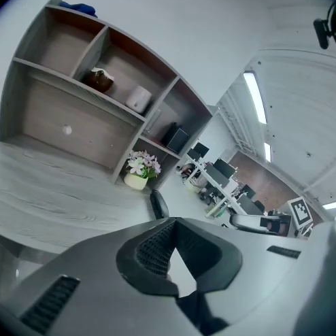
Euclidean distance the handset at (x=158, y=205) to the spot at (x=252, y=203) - 217.0 cm.
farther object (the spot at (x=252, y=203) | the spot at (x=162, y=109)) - The spot at (x=252, y=203).
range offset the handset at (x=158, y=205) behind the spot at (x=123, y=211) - 9.0 cm.
